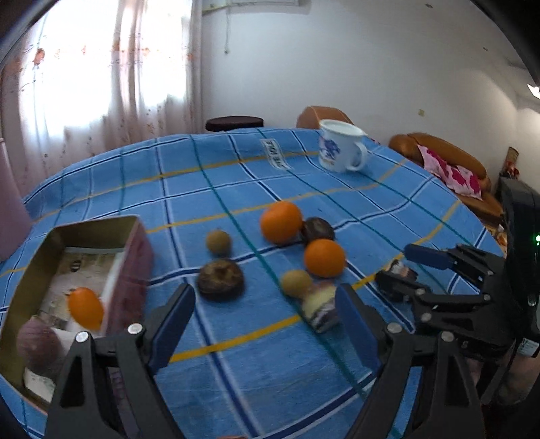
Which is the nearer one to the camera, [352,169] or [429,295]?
[429,295]

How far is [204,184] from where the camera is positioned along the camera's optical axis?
1.059ft

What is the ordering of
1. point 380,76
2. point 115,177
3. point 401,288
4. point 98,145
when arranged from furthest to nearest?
point 380,76 > point 98,145 > point 115,177 > point 401,288

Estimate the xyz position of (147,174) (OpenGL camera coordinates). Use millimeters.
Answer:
(-218, 105, -330)

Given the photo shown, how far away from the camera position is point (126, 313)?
4.61 inches

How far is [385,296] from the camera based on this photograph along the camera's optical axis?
0.546ft

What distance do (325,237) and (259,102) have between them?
2.41 meters

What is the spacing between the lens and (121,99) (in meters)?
0.88

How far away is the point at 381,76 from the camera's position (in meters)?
1.65

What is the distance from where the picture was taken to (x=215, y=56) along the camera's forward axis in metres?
1.73

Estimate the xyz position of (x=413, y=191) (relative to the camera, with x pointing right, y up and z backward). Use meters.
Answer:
(0.285, 0.076, -0.312)

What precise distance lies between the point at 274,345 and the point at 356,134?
0.38 meters

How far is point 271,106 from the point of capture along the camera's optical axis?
6.893ft

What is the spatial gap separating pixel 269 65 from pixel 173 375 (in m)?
2.60

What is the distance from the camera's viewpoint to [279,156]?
0.41m

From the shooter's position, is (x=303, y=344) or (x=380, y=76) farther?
(x=380, y=76)

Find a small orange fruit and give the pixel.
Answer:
(85,308)

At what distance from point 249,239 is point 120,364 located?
187mm
